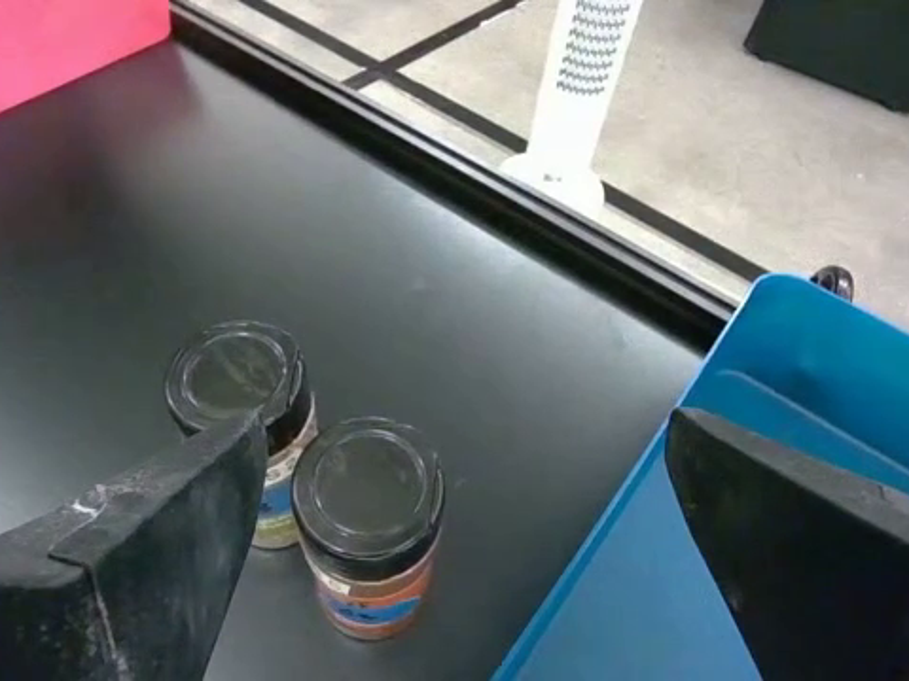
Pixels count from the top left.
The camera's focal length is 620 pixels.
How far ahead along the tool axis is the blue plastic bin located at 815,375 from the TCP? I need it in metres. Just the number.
0.185
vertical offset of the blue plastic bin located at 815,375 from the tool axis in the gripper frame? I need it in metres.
down: 0.069
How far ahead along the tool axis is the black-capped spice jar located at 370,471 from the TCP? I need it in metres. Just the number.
0.056
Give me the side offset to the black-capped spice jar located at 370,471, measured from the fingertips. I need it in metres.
left: 0.026
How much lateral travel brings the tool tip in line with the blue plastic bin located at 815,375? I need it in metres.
right: 0.185
